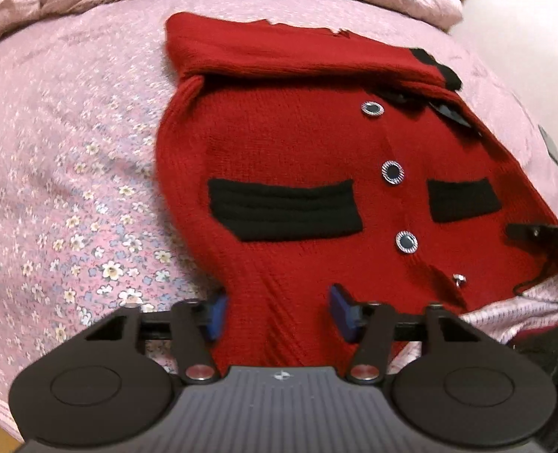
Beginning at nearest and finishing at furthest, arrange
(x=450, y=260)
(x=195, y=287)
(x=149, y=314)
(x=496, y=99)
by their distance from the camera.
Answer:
(x=149, y=314), (x=195, y=287), (x=450, y=260), (x=496, y=99)

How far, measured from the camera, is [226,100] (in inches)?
8.58

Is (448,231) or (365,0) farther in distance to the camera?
(365,0)

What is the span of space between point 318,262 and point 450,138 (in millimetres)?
233

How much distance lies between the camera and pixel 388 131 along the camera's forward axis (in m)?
0.24

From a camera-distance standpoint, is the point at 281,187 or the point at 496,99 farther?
the point at 496,99

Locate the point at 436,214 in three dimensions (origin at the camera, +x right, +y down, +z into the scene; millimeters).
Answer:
(150, -11, 238)

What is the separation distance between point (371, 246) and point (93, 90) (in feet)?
1.00

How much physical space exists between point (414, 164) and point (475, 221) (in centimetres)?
9.4

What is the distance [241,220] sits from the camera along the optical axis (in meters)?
0.18

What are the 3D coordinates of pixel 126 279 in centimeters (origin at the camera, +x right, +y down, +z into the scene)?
(-8.4, 2.9, 13.5)

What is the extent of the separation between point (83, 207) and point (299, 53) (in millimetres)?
243

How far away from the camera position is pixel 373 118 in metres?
0.25

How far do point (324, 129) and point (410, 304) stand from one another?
0.16 meters

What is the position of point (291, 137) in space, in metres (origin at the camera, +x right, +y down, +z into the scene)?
(0.010, -0.071, 0.216)

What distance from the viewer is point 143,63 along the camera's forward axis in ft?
0.81

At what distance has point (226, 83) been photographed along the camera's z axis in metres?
0.23

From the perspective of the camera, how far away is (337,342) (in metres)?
0.14

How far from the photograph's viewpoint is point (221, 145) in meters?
0.19

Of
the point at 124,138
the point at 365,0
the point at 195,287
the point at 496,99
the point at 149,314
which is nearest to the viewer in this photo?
the point at 149,314

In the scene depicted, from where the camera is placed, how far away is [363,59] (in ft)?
0.86

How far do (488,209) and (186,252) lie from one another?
30.4 cm
